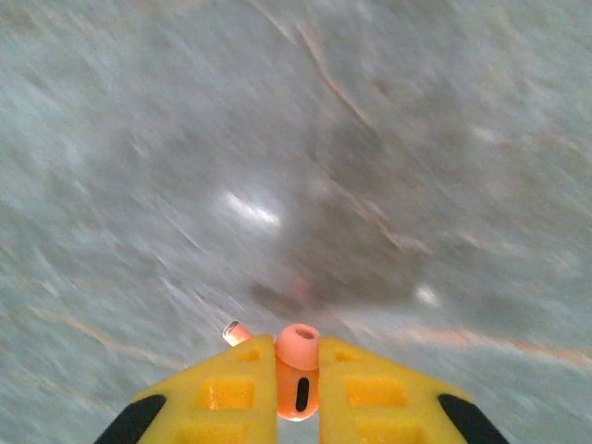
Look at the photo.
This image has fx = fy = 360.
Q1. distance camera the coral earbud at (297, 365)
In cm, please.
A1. It's about 9.1 cm away.

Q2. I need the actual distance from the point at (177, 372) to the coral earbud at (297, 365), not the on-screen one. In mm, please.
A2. The distance is about 66 mm.

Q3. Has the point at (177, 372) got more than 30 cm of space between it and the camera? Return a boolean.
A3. False

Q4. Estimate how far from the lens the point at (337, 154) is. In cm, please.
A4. About 8.8 cm from the camera.

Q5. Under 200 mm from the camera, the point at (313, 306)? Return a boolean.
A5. True

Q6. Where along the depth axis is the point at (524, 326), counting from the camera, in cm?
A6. Close to 9.6 cm.

